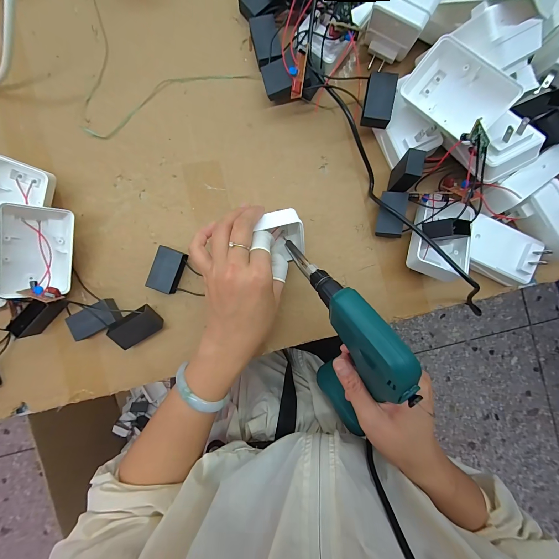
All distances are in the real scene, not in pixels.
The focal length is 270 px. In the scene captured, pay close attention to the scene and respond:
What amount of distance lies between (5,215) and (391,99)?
0.39 meters

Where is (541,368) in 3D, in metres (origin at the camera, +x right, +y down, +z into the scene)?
(1.063, 0.360, 1.078)

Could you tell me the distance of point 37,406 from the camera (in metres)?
0.30

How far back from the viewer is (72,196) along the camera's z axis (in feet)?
1.01

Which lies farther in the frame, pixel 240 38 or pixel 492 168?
pixel 240 38

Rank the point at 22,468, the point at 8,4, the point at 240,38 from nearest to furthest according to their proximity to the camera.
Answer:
the point at 8,4, the point at 240,38, the point at 22,468

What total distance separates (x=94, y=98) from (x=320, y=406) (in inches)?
18.68

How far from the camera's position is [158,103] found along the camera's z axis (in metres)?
0.31

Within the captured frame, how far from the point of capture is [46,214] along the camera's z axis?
277mm

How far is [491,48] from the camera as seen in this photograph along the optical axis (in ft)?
0.78

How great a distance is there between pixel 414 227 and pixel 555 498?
1.59 meters

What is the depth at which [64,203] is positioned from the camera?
30.6cm

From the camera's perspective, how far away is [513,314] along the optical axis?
42.53 inches

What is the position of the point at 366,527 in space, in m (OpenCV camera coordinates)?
(0.064, 0.183, 0.197)

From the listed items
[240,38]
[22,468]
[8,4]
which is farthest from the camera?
[22,468]

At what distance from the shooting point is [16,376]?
30.7 cm

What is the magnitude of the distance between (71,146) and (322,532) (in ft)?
1.49

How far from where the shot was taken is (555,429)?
3.525 feet

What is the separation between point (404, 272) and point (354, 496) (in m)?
0.22

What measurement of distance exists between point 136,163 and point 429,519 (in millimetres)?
458

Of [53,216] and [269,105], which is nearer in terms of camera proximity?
[53,216]

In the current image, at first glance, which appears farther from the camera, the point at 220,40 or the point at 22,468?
the point at 22,468

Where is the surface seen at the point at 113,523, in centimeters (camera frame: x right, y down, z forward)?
(-14.7, 21.7, 23.6)
